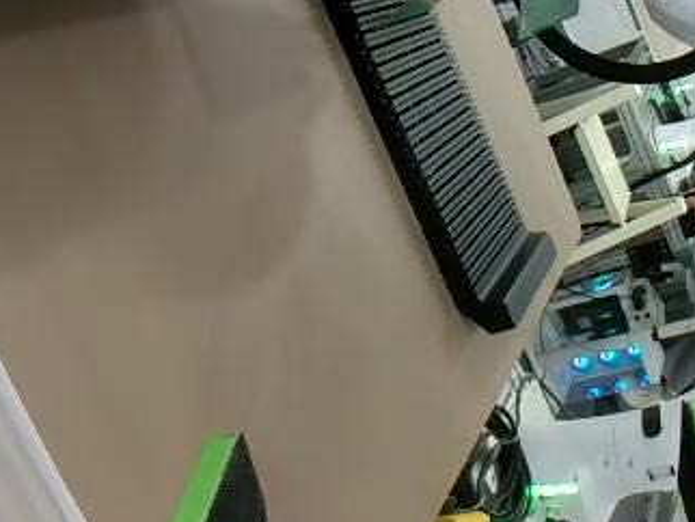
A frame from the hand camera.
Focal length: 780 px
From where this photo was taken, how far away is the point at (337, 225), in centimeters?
60.0

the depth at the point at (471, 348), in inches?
28.4

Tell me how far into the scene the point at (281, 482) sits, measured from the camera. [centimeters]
47.9

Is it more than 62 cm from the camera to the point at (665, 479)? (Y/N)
Y

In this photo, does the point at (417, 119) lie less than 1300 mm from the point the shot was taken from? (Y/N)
Y

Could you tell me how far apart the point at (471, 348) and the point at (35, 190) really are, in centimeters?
45.1

